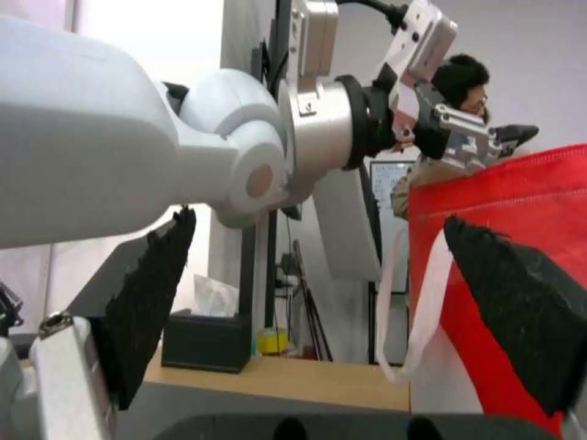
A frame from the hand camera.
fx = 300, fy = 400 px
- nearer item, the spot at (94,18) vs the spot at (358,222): the spot at (94,18)
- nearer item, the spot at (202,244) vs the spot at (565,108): the spot at (202,244)
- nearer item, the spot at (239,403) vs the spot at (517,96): the spot at (239,403)
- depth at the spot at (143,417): 465 mm
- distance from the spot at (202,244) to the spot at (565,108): 3434 mm
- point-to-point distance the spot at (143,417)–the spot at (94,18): 1026 mm
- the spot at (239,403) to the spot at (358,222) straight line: 1436 mm
